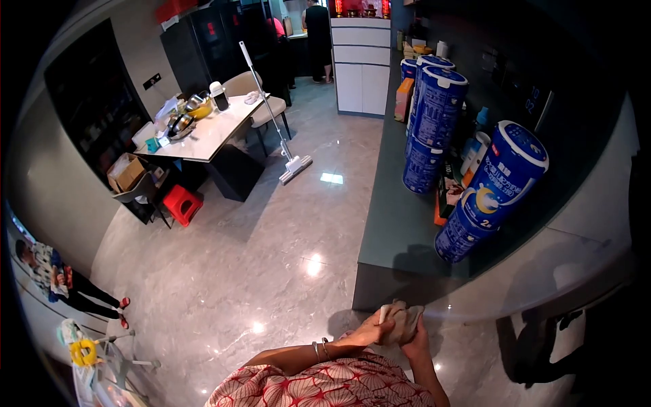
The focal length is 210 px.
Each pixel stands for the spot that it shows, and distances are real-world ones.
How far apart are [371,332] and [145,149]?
1.966 metres

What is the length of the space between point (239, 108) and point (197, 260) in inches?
49.30

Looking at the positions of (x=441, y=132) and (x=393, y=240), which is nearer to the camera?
(x=441, y=132)

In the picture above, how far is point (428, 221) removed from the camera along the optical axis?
0.490 meters

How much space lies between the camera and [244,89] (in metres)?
1.889

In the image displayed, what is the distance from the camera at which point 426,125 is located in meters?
0.385

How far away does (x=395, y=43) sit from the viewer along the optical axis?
140.4 centimetres

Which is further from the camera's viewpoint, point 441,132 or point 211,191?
point 211,191

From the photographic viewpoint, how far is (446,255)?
1.327 feet

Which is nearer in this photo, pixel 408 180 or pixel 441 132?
pixel 441 132

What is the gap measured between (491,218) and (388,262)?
0.247 m

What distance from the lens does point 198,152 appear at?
3.606 ft

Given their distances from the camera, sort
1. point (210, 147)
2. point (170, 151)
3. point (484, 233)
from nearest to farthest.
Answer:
point (484, 233), point (210, 147), point (170, 151)

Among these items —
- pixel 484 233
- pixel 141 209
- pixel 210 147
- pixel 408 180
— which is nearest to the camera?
pixel 484 233

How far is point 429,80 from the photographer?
319mm

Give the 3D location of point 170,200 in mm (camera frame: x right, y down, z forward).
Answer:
(-1440, -23, 1532)

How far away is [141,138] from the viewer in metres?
1.155

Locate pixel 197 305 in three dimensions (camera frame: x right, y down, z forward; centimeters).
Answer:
(-96.6, 76.3, 120.5)

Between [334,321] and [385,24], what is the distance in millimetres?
2417

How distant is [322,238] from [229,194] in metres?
1.019

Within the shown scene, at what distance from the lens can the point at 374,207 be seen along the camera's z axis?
1.754ft

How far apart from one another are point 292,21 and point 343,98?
72.88 inches

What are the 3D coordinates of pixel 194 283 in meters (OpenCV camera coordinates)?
(-1.038, 0.630, 1.311)
